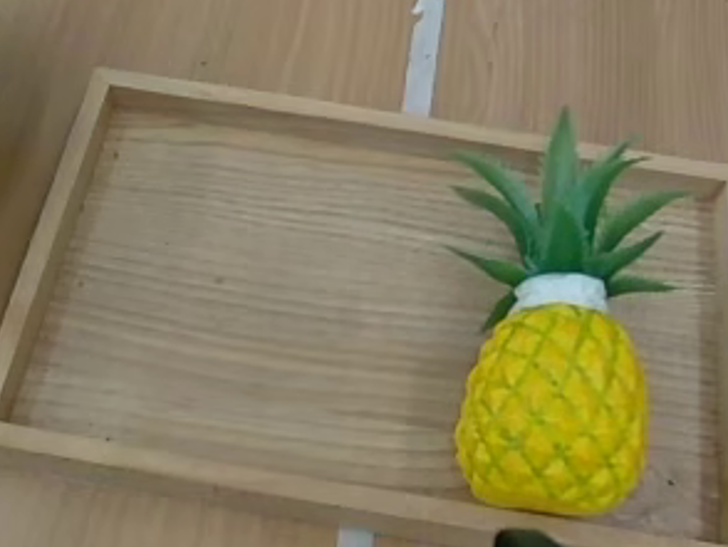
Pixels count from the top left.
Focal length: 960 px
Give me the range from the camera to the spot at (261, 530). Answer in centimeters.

About 32.0 centimeters.

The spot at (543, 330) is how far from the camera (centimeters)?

Somewhere near 29.4 centimeters.

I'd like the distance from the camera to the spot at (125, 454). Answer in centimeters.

That's 30.7 centimeters.

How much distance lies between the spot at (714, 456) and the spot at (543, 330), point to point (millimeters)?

I'd say 90 millimeters.

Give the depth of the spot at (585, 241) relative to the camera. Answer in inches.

12.0 inches or so.

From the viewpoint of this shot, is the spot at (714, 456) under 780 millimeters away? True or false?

True

